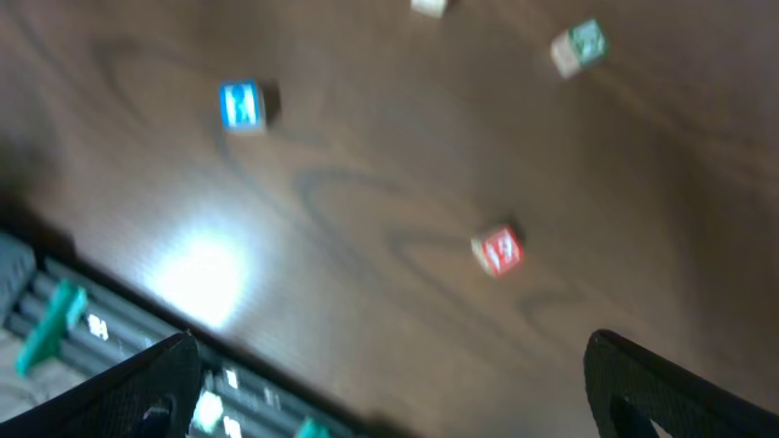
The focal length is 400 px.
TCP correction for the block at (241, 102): 0.119m left, 0.023m up.
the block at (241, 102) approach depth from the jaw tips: 0.258m.
